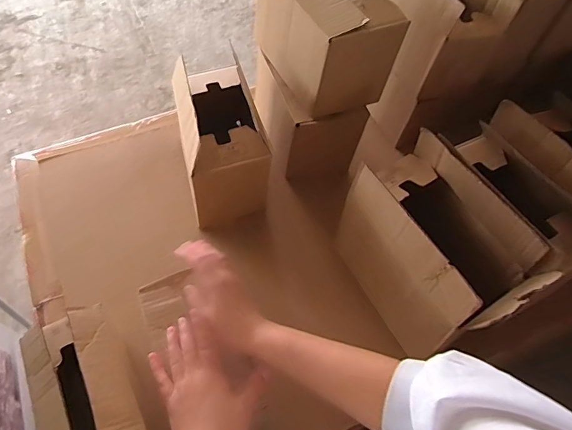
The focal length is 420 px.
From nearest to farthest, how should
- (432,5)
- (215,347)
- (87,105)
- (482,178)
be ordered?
(215,347) < (482,178) < (432,5) < (87,105)

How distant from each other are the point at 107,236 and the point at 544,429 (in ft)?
2.176

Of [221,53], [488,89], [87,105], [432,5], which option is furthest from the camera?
[221,53]

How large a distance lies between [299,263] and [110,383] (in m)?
0.344

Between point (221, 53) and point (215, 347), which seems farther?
point (221, 53)

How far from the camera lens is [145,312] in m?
0.525

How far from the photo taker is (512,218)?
54.8 cm

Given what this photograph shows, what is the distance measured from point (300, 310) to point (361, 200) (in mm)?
200

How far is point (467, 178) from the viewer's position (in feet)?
1.926

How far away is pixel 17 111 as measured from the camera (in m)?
1.950

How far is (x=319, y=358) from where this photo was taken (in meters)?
0.448

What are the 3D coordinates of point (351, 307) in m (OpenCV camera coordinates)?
(0.098, 0.144, 0.685)

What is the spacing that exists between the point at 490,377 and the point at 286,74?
54.9 centimetres

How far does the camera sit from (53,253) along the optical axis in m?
0.684

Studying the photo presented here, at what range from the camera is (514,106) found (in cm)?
66.3

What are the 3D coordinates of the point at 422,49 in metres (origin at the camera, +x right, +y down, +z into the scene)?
(0.238, -0.295, 0.757)

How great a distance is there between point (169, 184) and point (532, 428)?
0.661 m

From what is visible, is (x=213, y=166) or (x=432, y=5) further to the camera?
(x=432, y=5)

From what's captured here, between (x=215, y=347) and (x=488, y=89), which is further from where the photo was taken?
(x=488, y=89)

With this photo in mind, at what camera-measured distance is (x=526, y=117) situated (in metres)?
0.654

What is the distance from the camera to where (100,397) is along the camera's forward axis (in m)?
0.438

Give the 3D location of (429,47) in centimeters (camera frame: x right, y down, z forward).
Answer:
(24.5, -29.2, 74.2)

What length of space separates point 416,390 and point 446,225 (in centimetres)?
34.2
